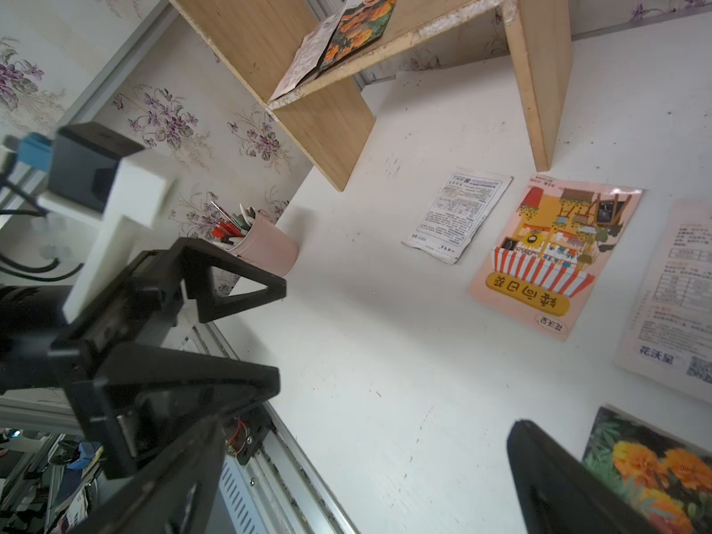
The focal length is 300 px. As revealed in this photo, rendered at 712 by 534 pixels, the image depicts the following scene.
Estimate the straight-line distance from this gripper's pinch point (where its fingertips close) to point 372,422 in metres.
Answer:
0.302

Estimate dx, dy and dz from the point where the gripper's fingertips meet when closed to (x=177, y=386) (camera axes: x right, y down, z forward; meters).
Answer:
(-0.090, 0.005, 0.054)

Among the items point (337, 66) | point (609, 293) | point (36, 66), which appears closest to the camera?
point (609, 293)

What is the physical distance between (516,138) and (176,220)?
27.13 inches

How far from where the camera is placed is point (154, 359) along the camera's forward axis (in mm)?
147

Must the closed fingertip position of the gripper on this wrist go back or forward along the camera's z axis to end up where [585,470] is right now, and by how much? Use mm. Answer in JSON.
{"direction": "back", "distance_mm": 25}

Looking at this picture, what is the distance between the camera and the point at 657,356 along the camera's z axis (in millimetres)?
250

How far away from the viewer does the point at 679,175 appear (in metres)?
0.301

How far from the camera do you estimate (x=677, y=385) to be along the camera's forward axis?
0.235 metres

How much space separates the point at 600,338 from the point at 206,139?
0.764 m

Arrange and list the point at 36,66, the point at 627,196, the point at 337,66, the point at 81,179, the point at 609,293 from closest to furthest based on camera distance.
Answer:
the point at 81,179 → the point at 609,293 → the point at 627,196 → the point at 337,66 → the point at 36,66

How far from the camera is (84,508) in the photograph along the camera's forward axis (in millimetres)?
602

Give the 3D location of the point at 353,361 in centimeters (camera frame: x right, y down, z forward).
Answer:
(-0.3, 12.5, 42.6)

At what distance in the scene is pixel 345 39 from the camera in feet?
1.265

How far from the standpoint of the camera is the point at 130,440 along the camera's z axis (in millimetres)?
145

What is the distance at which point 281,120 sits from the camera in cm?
51.7

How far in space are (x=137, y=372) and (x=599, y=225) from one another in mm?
417

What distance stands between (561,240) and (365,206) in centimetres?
33.1

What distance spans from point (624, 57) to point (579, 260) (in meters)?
0.300

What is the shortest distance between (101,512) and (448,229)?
0.425 metres

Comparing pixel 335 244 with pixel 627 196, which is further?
pixel 335 244

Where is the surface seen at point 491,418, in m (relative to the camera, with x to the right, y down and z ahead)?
(0.135, 0.141, 0.298)

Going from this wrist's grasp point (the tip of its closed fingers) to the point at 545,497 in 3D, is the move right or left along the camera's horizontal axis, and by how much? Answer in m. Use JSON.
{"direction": "right", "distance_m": 0.048}

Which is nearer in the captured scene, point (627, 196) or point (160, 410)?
point (160, 410)

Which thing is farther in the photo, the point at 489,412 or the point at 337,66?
the point at 337,66

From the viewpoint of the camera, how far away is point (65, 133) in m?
0.138

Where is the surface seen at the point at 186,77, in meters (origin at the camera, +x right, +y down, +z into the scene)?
(-0.351, -0.367, 0.622)
